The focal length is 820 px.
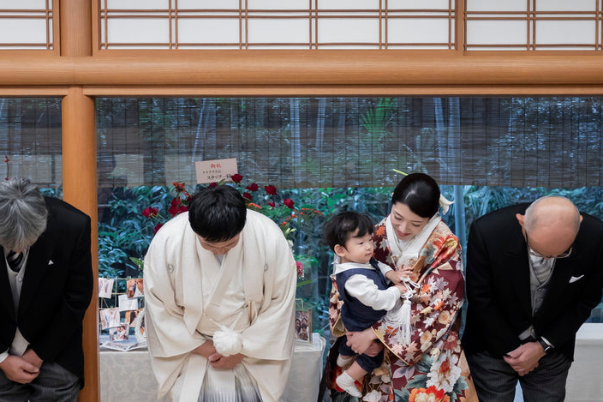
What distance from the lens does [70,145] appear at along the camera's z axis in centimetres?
346

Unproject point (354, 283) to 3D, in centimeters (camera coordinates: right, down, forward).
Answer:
(21, 33, 326)

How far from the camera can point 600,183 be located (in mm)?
4163

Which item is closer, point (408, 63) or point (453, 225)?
point (408, 63)

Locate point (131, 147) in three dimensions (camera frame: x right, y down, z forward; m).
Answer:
(-0.83, -0.26, 3.99)

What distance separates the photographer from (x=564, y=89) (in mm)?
3555

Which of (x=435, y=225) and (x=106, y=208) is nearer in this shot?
(x=435, y=225)

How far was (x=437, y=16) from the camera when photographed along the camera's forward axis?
3.55 meters

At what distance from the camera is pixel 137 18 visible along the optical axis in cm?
349

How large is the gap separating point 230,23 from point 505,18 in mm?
1172

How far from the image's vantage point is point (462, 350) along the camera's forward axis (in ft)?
11.5

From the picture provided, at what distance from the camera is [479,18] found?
3.57 metres

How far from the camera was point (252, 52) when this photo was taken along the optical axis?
3473mm

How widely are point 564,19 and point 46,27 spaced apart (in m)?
2.20

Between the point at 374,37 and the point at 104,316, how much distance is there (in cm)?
199

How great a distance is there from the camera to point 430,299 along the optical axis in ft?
10.8

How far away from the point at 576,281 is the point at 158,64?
1.93m

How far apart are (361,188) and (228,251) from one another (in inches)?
52.5

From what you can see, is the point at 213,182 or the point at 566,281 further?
the point at 213,182

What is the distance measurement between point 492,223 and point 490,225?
16 mm

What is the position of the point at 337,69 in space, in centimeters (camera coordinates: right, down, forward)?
(15, -54, 346)
